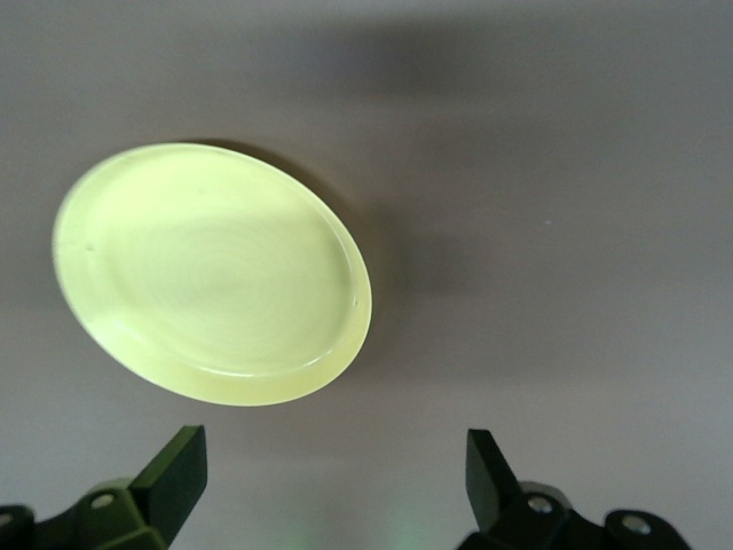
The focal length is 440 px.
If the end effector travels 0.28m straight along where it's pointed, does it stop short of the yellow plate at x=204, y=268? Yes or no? no
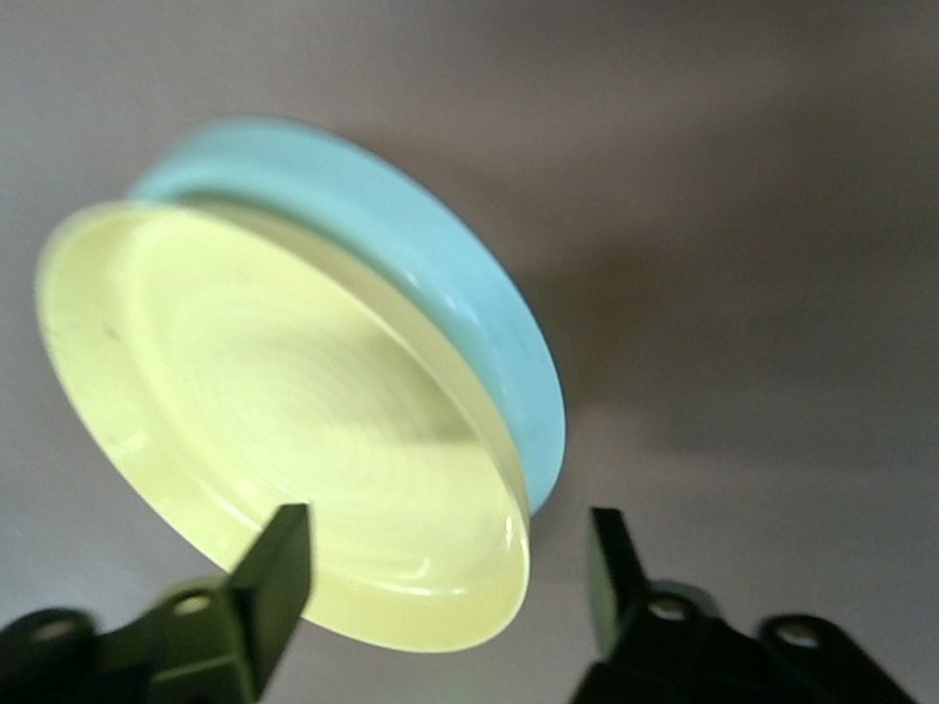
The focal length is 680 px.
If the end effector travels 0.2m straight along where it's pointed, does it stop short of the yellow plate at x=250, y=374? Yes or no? no
